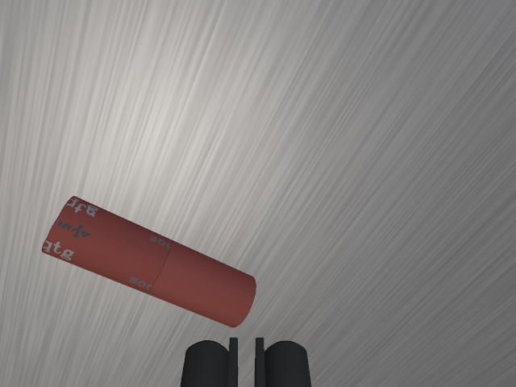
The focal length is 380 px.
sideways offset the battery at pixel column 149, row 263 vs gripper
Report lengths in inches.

About 0.8in to the left.

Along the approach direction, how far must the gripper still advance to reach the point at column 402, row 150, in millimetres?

7mm from the fingertips.

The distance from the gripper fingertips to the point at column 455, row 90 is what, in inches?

About 3.6in.

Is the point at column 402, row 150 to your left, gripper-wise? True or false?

False.

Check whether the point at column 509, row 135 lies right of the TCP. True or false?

True.

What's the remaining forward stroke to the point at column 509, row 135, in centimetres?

Around 0.6cm to go.

